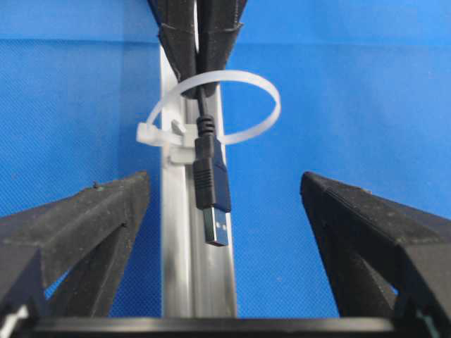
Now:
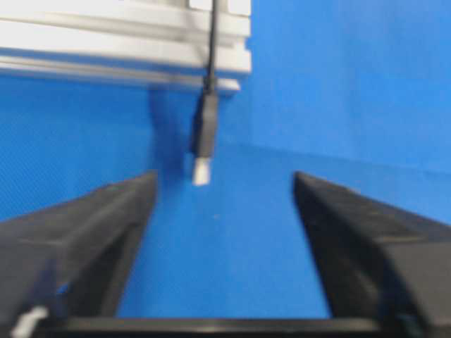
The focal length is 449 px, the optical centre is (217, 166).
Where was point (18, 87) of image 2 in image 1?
out of view
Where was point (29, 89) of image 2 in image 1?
out of view
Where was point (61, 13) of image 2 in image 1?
out of view
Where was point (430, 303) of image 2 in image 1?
on the gripper
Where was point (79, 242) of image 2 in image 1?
on the gripper
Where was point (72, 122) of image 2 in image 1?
out of view
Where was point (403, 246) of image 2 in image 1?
on the gripper
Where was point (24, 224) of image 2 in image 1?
on the gripper
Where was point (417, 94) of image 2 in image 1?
out of view
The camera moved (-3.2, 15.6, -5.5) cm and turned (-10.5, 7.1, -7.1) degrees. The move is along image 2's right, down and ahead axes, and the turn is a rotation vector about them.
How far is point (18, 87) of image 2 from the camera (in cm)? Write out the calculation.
Same point in image 1: out of view, so can't triangulate
Depth: about 20.6 cm
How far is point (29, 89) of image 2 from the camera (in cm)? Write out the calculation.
Same point in image 1: out of view, so can't triangulate
Depth: about 20.7 cm
